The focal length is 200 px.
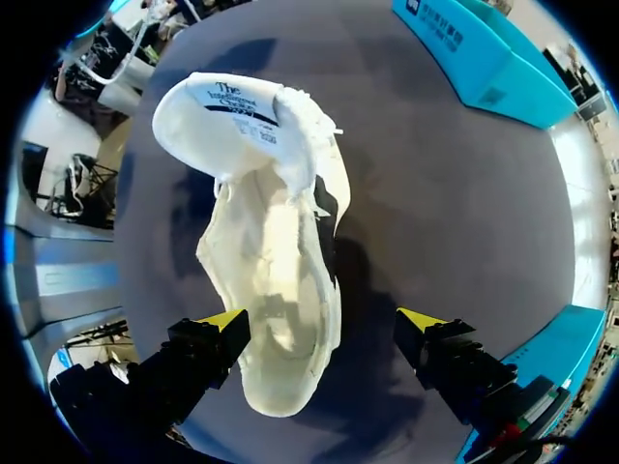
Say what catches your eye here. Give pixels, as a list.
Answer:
- white cloth shoe [281,291]

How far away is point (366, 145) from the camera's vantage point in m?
0.214

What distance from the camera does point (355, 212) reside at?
211 millimetres

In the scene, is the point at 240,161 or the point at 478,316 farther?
the point at 478,316

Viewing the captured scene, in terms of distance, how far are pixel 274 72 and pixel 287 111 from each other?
0.912ft

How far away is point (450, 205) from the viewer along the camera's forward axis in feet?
0.673

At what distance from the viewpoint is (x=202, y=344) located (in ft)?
0.204

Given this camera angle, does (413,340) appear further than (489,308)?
No

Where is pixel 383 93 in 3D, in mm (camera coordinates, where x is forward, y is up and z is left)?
(216, 196, -82)

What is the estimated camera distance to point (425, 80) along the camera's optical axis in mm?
214

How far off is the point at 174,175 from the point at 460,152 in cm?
39.7

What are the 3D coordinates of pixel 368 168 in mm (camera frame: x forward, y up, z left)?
(213, 76, -50)

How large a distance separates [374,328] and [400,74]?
1.149 ft

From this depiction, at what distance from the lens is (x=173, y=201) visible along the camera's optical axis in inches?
8.84

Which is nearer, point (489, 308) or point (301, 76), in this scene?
point (489, 308)

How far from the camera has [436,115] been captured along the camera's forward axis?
211 mm

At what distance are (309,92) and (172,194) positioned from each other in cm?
23.6

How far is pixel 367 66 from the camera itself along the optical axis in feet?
0.722
